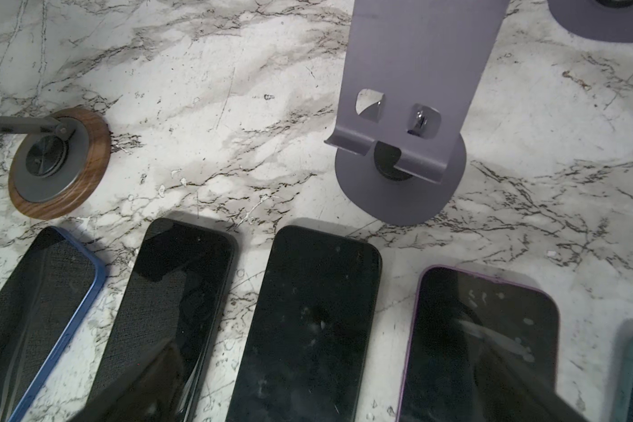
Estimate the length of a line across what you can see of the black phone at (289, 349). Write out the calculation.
Real size ≈ 7.2 cm
Edges: (247, 340), (363, 367)
Size in the image = sqrt((363 - 247)^2 + (367 - 340)^2) = 119 px
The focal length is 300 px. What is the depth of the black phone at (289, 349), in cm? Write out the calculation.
Distance from the camera = focal length * real size / size in the image = 300 * 7.2 / 119 = 18.2 cm
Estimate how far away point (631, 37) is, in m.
0.204
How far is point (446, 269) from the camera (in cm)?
17.4
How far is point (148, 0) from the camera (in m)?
0.307
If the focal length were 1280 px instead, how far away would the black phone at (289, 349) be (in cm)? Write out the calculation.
Distance from the camera = focal length * real size / size in the image = 1280 * 7.2 / 119 = 77.4 cm
